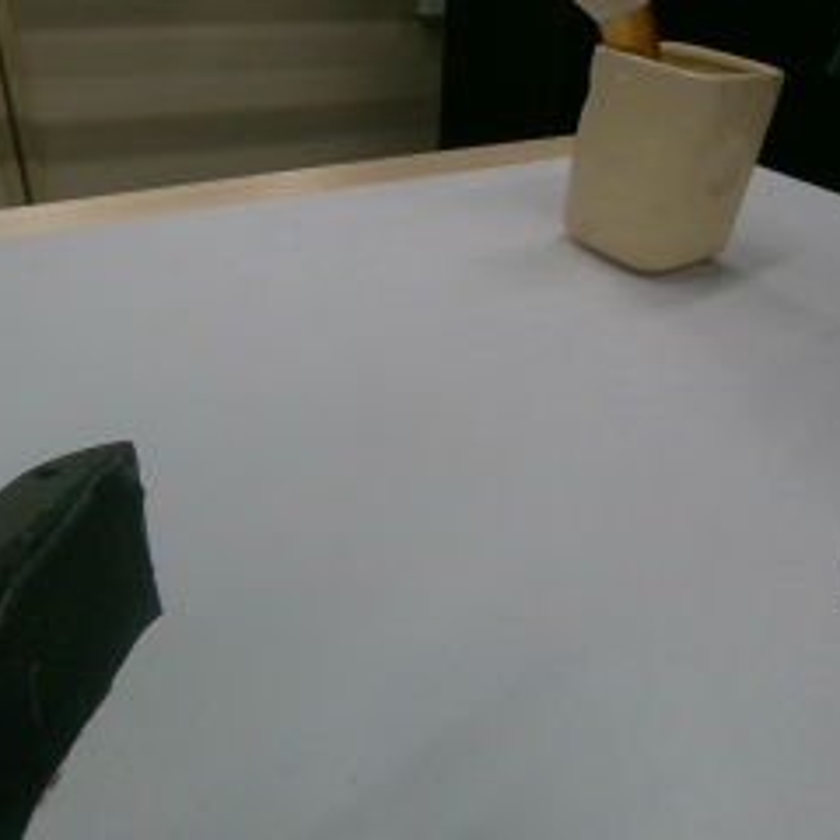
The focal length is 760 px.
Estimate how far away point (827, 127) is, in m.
0.918
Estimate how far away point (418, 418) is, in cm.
29.8
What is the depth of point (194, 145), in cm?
153.8
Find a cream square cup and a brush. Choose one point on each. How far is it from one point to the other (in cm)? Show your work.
Cream square cup: pixel (677, 113), depth ~ 37.9 cm
Brush: pixel (624, 33), depth ~ 39.4 cm
Gap in the image plane ~ 5.3 cm
Depth gap = 39.4 - 37.9 = 1.5 cm
Total distance = sqrt(gap in the image plane**2 + depth gap**2) = sqrt(5.3**2 + 1.5**2) = 5.5 cm
